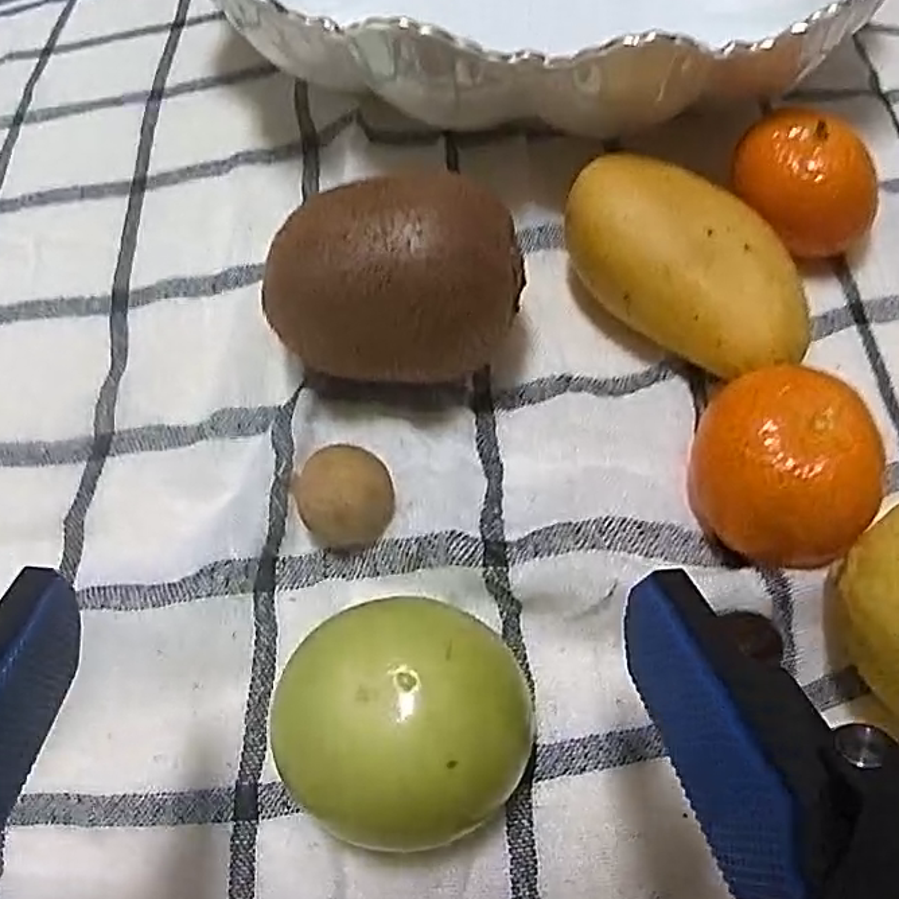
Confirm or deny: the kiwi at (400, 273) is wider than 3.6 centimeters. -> yes
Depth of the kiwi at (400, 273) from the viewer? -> It's 0.185 meters away.
